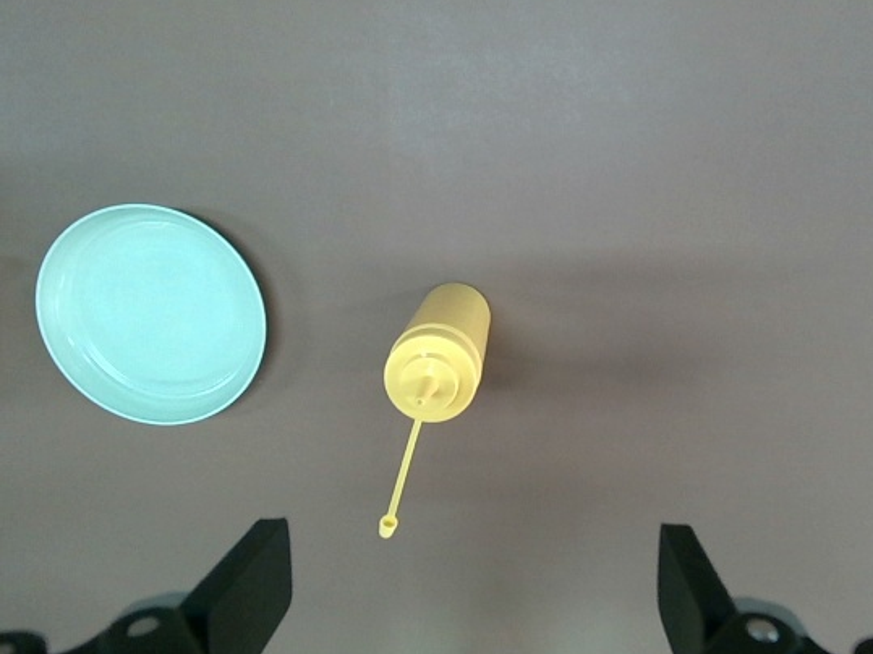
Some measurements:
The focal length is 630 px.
How close are the fingertips to the yellow squeeze bottle at (433, 366), distance-wise in centimeters? Leave out the unit.
24.4
